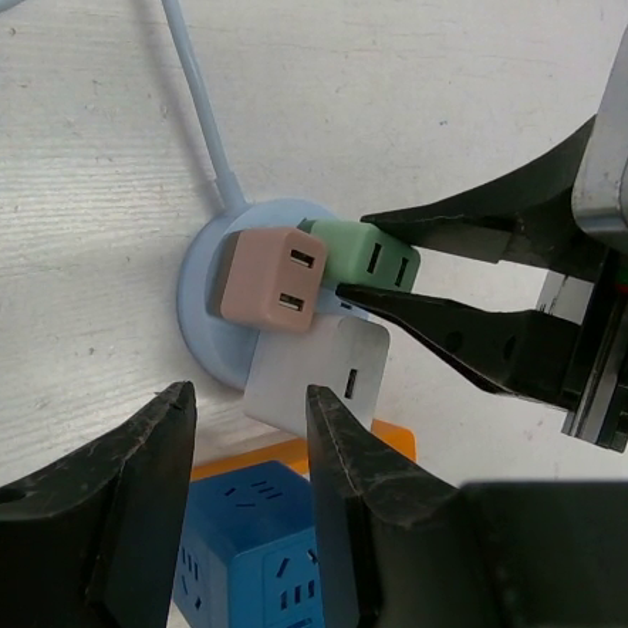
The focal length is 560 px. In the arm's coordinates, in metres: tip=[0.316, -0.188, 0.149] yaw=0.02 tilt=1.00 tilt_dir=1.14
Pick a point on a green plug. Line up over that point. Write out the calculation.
Green plug: pixel (367, 257)
Where the gripper would land: (102, 365)
Gap right in the image ≈ 0.082 m
Gap up in the image ≈ 0.046 m
Image right, in the arm's axes = (cos(yaw), sin(yaw)) = (cos(0.02), sin(0.02)) = (1.000, 0.020)
Image up, in the arm's axes = (-sin(yaw), cos(yaw)) = (-0.020, 1.000)
Move = gap right × image right + gap up × image up = 0.082 × (1.000, 0.020) + 0.046 × (-0.020, 1.000) = (0.081, 0.048) m
Target = tip + move = (0.316, -0.188) + (0.081, 0.048) = (0.397, -0.140) m
Length of the move = √(0.081² + 0.048²) = 0.094 m
Lined up before the move (within 0.02 m)? 0.094 ≥ 0.02, so no
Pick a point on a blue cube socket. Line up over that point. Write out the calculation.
Blue cube socket: pixel (246, 588)
Where the gripper would land: (102, 365)
Gap right in the image ≈ 0.023 m
Gap up in the image ≈ -0.076 m
Image right, in the arm's axes = (cos(yaw), sin(yaw)) = (cos(0.02), sin(0.02)) = (1.000, 0.020)
Image up, in the arm's axes = (-sin(yaw), cos(yaw)) = (-0.020, 1.000)
Move = gap right × image right + gap up × image up = 0.023 × (1.000, 0.020) + (-0.076) × (-0.020, 1.000) = (0.025, -0.076) m
Target = tip + move = (0.316, -0.188) + (0.025, -0.076) = (0.341, -0.264) m
Length of the move = √(0.025² + (-0.076)²) = 0.080 m
Lined up before the move (within 0.02 m)? 0.080 ≥ 0.02, so no
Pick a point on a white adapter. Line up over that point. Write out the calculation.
White adapter: pixel (341, 357)
Where the gripper would land: (102, 365)
Gap right in the image ≈ 0.072 m
Gap up in the image ≈ 0.006 m
Image right, in the arm's axes = (cos(yaw), sin(yaw)) = (cos(0.02), sin(0.02)) = (1.000, 0.020)
Image up, in the arm's axes = (-sin(yaw), cos(yaw)) = (-0.020, 1.000)
Move = gap right × image right + gap up × image up = 0.072 × (1.000, 0.020) + 0.006 × (-0.020, 1.000) = (0.072, 0.007) m
Target = tip + move = (0.316, -0.188) + (0.072, 0.007) = (0.388, -0.181) m
Length of the move = √(0.072² + 0.007²) = 0.072 m
Lined up before the move (within 0.02 m)? 0.072 ≥ 0.02, so no
